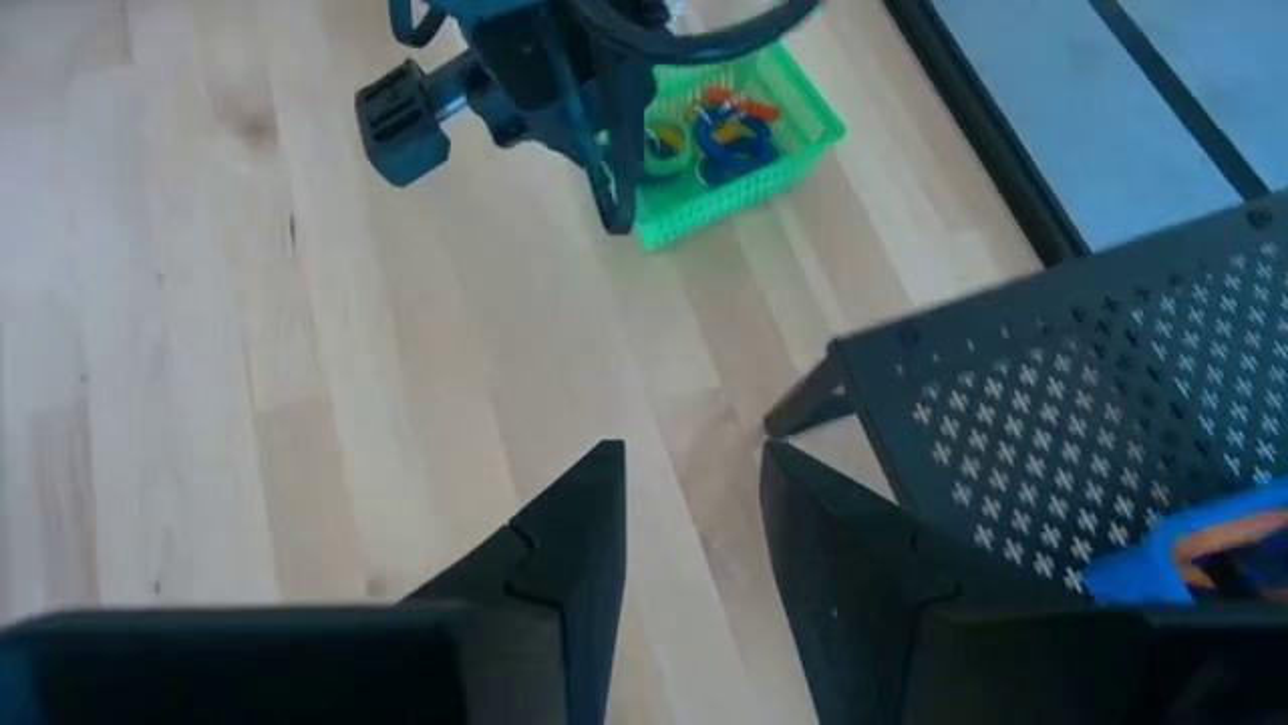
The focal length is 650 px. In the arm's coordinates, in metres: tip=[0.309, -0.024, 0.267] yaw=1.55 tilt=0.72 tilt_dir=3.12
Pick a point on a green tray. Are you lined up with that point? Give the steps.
Green tray: pixel (681, 204)
Going straight down, the gripper lands at: (660, 564)
Gap right in the picture ~ 0.013 m
Gap up in the picture ~ 0.214 m
Picture right, in the arm's axes = (cos(yaw), sin(yaw)) = (cos(1.55), sin(1.55)) = (0.021, 1.000)
Picture up, in the arm's axes = (-sin(yaw), cos(yaw)) = (-1.000, 0.021)
Move = gap right * picture right + gap up * picture up = 0.013 * (0.021, 1.000) + 0.214 * (-1.000, 0.021) = (-0.214, 0.017) m
Goal = tip + move = (0.309, -0.024) + (-0.214, 0.017) = (0.095, -0.007) m
Distance to move = sqrt((-0.214)**2 + 0.017**2) = 0.215 m
Lined up (within 0.02 m)? 0.215 >= 0.02, so no
